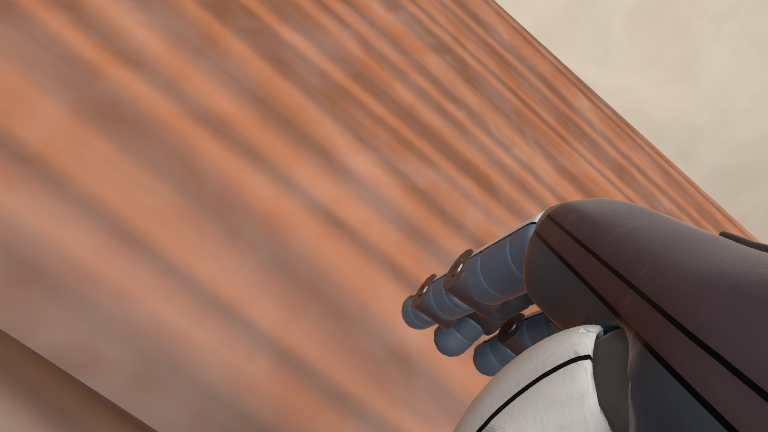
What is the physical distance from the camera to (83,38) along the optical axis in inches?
10.32

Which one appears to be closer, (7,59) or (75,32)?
(7,59)

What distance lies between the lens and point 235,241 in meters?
0.248

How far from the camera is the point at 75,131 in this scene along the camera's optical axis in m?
0.232

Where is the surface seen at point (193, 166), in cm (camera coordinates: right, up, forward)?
(-8.6, 2.2, 25.7)

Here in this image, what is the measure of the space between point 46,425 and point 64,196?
4.19 inches

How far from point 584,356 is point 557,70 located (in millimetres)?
607

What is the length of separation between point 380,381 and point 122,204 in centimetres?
13.0

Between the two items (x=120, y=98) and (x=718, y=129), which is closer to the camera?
(x=120, y=98)

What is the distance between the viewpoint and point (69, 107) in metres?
0.237

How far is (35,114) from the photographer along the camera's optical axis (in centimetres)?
22.6

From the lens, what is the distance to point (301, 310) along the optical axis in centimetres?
24.7

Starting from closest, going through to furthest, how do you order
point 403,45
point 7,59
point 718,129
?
point 7,59 < point 403,45 < point 718,129

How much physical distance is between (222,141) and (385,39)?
202 mm

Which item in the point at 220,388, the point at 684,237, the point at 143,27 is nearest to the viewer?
the point at 684,237

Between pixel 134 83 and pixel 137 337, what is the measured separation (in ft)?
0.412

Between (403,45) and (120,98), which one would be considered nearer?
(120,98)

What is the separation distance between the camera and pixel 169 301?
0.704ft

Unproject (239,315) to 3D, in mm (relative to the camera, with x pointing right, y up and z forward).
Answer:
(-58, -40, 228)

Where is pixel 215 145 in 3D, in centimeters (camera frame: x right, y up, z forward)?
(-8.0, 3.4, 27.2)

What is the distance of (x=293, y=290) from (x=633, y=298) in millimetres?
192

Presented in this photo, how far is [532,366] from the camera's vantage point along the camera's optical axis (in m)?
0.077

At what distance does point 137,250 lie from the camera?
8.61 inches
